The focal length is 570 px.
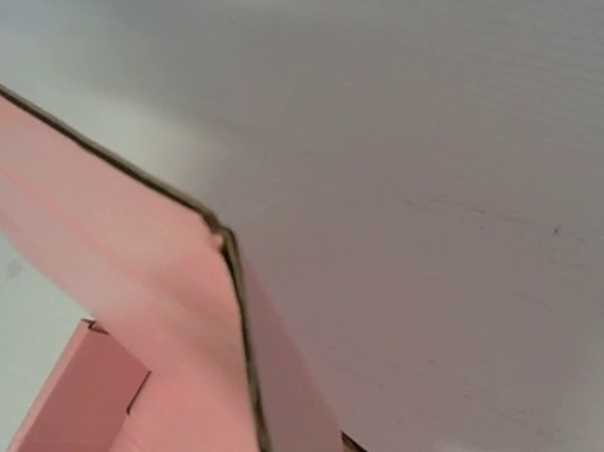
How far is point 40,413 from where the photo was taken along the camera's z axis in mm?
235

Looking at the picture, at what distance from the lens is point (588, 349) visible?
0.162 m

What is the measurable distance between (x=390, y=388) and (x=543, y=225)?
7.5 cm

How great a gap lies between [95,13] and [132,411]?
221mm

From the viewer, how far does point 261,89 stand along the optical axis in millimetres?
259

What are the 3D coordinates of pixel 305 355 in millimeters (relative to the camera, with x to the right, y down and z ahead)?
(2, 49, 213)

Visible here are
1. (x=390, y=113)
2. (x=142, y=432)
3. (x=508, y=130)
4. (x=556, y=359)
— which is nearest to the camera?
(x=556, y=359)

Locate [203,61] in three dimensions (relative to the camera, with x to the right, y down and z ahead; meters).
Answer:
(-0.046, -0.078, 0.283)

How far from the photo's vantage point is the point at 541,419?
0.164 m

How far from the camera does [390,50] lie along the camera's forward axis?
228mm

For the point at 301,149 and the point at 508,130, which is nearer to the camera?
the point at 508,130

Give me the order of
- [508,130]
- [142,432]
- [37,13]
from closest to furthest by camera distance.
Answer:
[508,130] → [142,432] → [37,13]

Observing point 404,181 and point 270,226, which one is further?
point 270,226

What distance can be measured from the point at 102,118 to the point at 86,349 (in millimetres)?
132

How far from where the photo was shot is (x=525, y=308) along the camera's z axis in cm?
17.5

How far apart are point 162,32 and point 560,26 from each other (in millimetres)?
196

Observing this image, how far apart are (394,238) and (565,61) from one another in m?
0.084

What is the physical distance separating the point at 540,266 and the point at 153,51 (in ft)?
0.728

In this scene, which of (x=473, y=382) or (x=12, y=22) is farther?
(x=12, y=22)

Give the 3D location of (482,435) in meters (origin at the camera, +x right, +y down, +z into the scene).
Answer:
(0.057, 0.067, 0.172)

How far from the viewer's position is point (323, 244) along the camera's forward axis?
0.221 metres

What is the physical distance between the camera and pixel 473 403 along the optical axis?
176 mm

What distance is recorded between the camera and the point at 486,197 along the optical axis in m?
0.191
